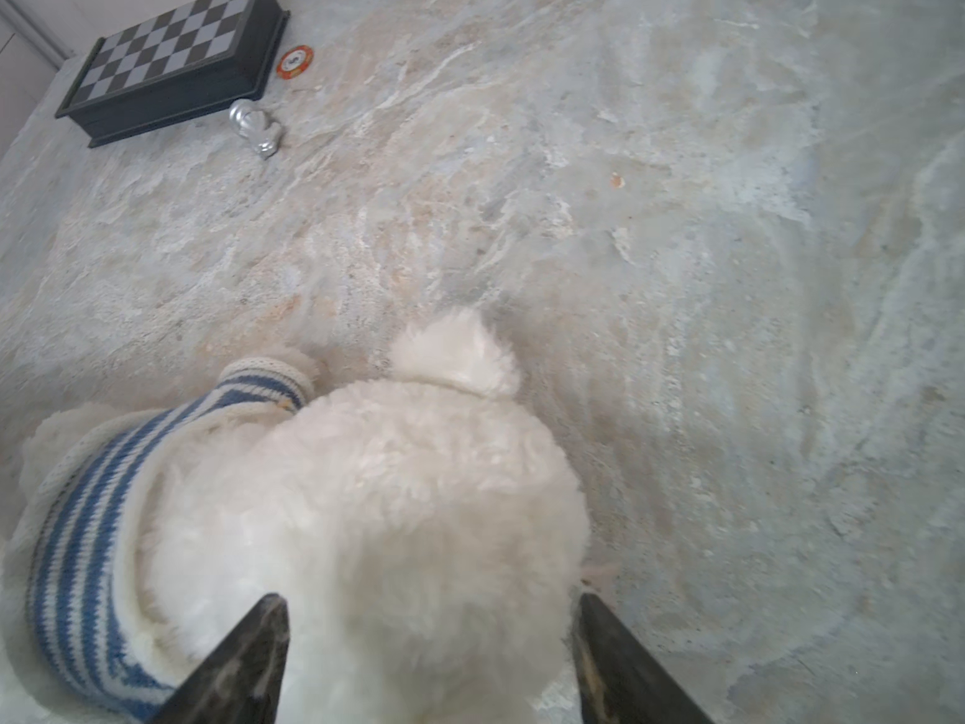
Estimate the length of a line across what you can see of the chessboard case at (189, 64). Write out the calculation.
Real span ≈ 26.1 cm
Edge pixels: (57, 117), (284, 27)
Apparent span = √((284 - 57)² + (117 - 27)²) = 244 px
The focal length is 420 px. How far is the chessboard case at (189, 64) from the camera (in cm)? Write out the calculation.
Distance = focal length · real span / apparent span = 420 · 26.1 / 244 = 44.9 cm
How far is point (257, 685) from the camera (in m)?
0.077
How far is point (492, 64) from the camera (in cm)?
31.9
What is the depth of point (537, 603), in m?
0.115
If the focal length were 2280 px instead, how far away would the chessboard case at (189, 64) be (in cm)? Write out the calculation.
Distance = focal length · real span / apparent span = 2280 · 26.1 / 244 = 243.9 cm
